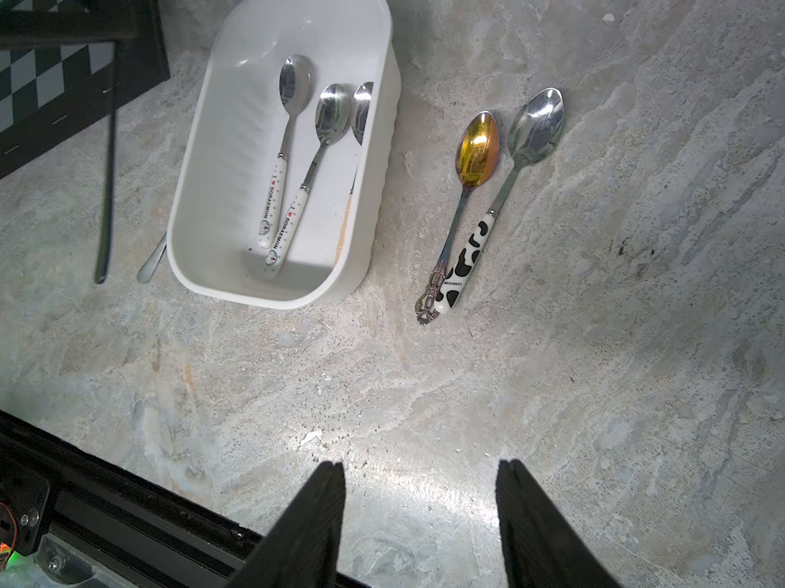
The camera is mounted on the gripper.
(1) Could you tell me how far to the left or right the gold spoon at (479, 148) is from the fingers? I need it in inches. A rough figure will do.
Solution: 2 right
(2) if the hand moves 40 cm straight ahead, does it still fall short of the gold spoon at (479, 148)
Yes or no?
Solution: no
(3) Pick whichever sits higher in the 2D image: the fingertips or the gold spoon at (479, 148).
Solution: the gold spoon at (479, 148)
